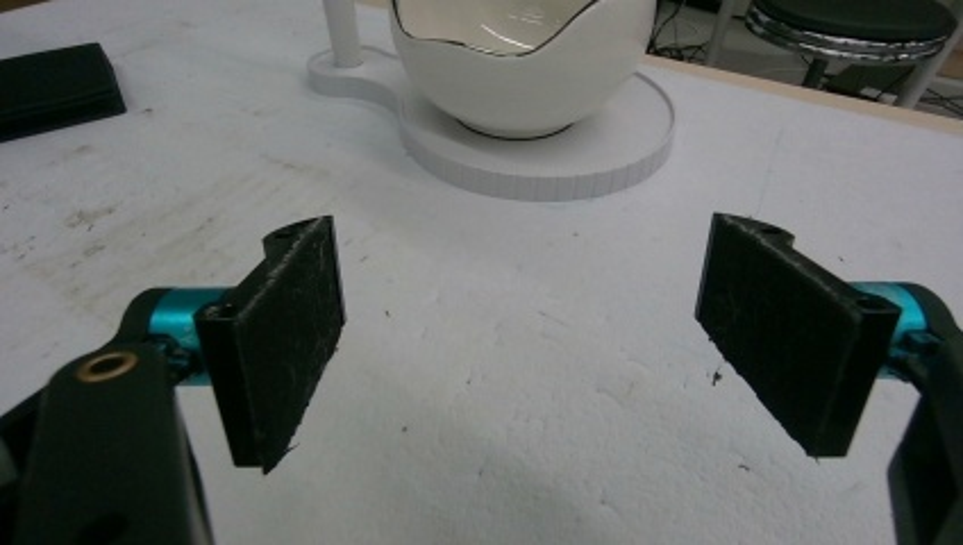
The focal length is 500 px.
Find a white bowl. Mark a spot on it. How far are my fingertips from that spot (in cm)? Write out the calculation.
Where the fingertips would meet: at (520, 300), depth: about 11.2 cm
White bowl: at (516, 62), depth: about 21.5 cm
Forward = object depth - fingertip depth = 21.5 - 11.2 = 10.3 cm
Right of the fingertips: about 0.7 cm
Down from the fingertips: about -9.8 cm
Distance = sqrt(forward^2 + right^2 + down^2) = sqrt(10.3^2 + 0.7^2 + (-9.8)^2) = 14.2 cm
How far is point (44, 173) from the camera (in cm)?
27.5
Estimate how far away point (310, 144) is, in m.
0.295
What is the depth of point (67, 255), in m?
0.226
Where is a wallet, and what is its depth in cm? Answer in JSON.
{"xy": [57, 85], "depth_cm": 31.6}
